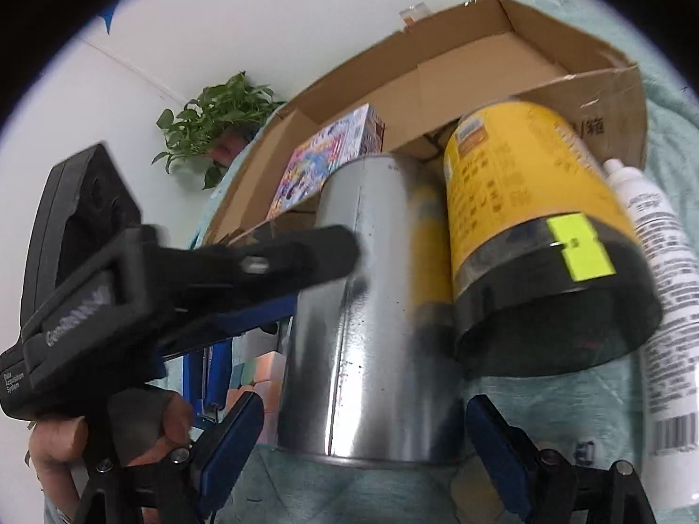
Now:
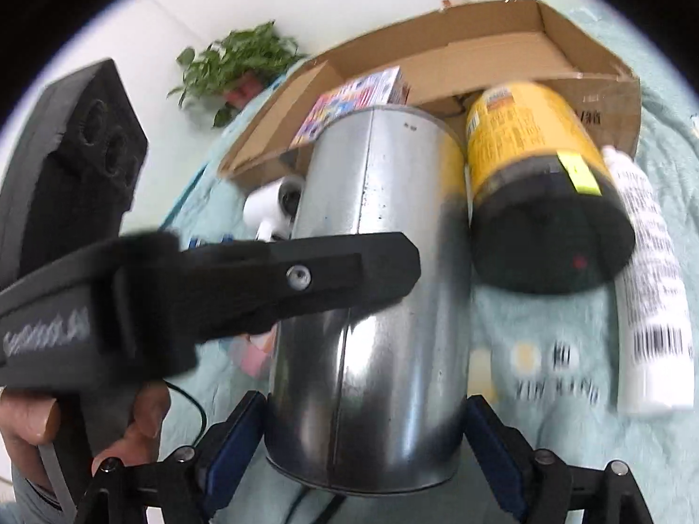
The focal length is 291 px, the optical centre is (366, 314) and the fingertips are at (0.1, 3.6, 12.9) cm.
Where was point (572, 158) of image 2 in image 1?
[569, 224]
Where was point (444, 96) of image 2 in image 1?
[415, 138]
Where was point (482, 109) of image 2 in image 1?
[454, 152]
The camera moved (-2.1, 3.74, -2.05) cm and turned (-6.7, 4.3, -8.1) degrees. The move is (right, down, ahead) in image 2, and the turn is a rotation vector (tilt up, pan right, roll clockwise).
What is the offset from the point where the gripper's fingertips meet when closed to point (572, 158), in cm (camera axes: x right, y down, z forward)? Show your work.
Match in image 1: (569, 224)
Lens distortion: too large to triangulate
Depth by eye ≈ 7.7 cm
Right of the camera ≈ 7.8 cm
Down from the camera ≈ -5.9 cm
Offset = (right, down, depth) - fingertips = (7.8, -5.9, 7.7) - (0.1, 3.6, 12.9) = (7.7, -9.5, -5.2) cm
Between the fingers? no
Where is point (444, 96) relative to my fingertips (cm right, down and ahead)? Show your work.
Match in image 1: (415, 138)
Lens distortion: too large to triangulate
Depth by eye ≈ 14.1 cm
Right of the camera ≈ 5.0 cm
Down from the camera ≈ -13.8 cm
Offset = (right, down, depth) - fingertips = (5.0, -13.8, 14.1) - (0.1, 3.6, 12.9) = (4.9, -17.4, 1.2) cm
Between the fingers? no
